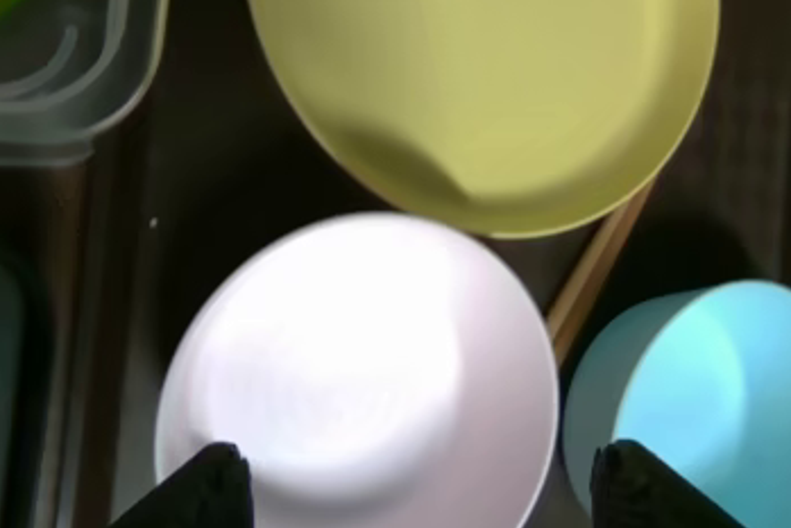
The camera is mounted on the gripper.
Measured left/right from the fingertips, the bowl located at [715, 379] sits 12.8 centimeters to the right.
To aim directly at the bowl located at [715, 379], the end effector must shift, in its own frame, down.
